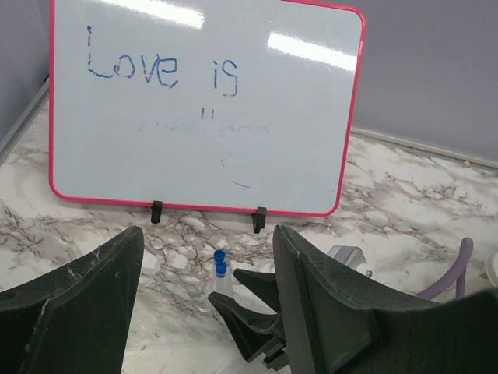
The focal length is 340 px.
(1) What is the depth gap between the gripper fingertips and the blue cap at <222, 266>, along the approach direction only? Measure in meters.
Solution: About 0.100 m.
